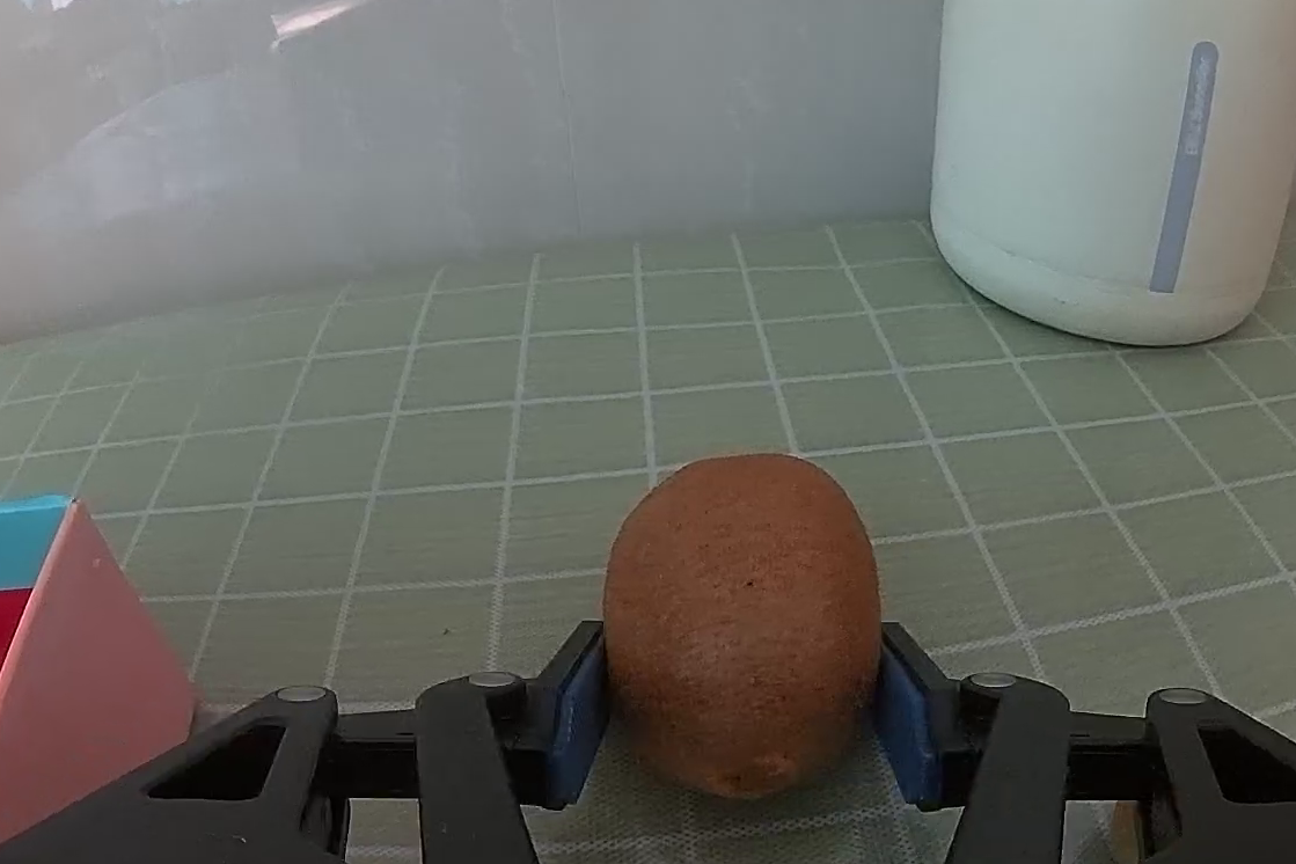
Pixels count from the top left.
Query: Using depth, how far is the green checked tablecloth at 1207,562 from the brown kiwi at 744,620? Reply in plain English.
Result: The direct distance between the green checked tablecloth at 1207,562 and the brown kiwi at 744,620 works out to 12.4 centimetres.
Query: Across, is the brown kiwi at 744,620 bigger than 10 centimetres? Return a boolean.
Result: False
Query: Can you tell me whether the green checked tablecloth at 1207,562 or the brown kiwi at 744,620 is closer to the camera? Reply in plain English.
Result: Between the green checked tablecloth at 1207,562 and the brown kiwi at 744,620, the lens is nearest to the brown kiwi.
